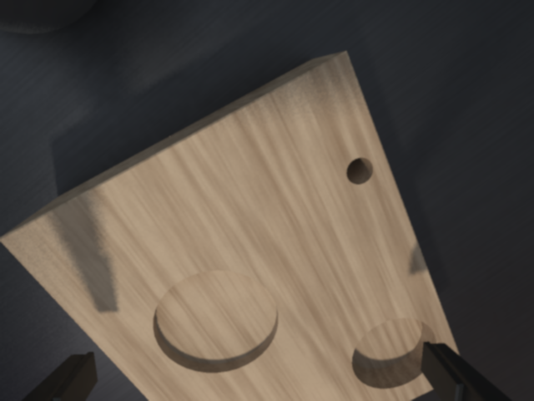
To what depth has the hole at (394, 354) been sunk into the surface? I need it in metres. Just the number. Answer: 0.01
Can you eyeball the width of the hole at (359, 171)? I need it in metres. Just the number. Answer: 0.01
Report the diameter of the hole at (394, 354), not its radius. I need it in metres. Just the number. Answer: 0.04
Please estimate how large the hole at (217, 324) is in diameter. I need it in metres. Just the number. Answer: 0.05
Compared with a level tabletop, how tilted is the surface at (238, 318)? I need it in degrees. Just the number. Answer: 0
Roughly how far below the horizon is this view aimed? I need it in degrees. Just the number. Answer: 69
